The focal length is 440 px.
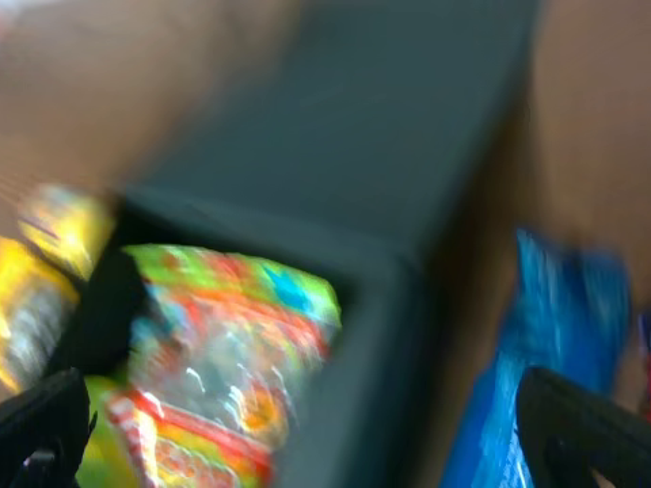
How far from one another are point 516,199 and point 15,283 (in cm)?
39.7

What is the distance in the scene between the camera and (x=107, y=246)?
0.266 metres

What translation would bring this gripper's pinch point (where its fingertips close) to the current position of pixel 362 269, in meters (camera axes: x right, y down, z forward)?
(0.021, -0.025, 0.077)

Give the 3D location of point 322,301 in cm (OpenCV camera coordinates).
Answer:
(-0.2, 3.1, 23.7)

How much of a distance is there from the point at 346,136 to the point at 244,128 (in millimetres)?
69

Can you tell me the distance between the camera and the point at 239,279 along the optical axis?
0.259 m

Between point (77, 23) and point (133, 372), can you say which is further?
point (77, 23)

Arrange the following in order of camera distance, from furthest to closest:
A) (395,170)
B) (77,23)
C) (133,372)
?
(77,23) → (133,372) → (395,170)

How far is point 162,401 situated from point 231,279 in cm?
8.1

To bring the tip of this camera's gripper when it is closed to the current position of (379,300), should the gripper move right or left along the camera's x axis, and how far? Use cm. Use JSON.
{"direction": "right", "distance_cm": 2.6}

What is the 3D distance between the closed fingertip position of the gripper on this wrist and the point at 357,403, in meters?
0.066

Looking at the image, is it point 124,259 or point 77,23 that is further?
point 77,23

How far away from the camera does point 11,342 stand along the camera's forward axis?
0.362 meters

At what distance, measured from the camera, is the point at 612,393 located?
0.189 meters

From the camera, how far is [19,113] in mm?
511

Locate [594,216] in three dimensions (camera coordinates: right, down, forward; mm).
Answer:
(126, -13, 214)

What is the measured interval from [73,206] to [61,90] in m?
0.253

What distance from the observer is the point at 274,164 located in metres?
0.222

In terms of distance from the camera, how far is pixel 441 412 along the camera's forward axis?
8.45 inches

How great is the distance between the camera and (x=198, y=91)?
1.218 feet

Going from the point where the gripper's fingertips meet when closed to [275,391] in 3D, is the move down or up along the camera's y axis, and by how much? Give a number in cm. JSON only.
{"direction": "down", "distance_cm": 4.6}

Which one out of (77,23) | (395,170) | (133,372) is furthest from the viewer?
(77,23)

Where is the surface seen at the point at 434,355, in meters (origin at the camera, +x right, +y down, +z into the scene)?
(0.054, 0.056, 0.223)

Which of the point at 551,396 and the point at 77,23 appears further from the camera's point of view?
the point at 77,23

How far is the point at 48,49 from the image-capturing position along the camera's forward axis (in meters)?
0.533

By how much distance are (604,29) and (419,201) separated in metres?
0.160

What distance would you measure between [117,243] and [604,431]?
0.267 m
